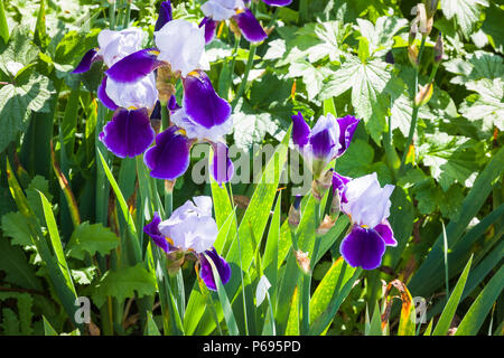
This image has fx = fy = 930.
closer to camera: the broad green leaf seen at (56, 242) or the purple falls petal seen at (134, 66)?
The purple falls petal.
